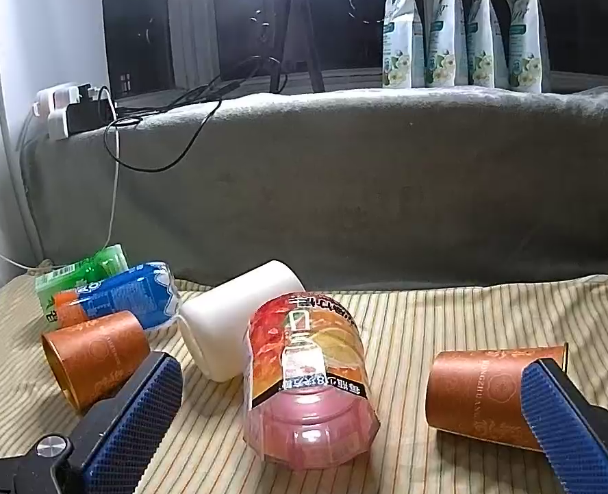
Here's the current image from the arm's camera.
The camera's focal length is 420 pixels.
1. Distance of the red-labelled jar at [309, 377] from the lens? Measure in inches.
about 8.6in
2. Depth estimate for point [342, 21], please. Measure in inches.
about 44.1in
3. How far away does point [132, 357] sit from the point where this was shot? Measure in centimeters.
about 32.8cm
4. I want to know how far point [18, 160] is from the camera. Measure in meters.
about 0.591m
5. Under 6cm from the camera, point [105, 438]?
no
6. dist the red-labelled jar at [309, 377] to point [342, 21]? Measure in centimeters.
about 116.6cm
